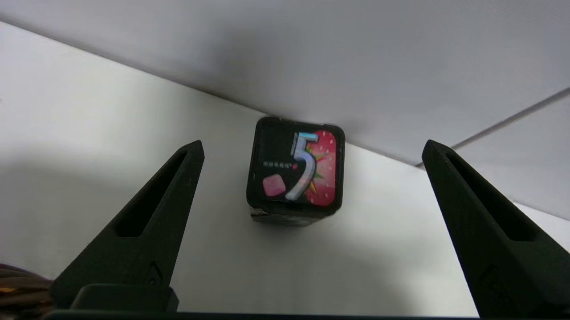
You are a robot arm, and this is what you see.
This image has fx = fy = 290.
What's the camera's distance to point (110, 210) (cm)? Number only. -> 17.2
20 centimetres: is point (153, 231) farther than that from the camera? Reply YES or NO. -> NO.
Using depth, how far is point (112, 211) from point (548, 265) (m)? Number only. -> 0.196
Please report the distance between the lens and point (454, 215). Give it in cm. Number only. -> 9.9
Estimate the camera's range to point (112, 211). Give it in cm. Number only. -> 17.2
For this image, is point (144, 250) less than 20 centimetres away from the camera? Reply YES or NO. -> YES.
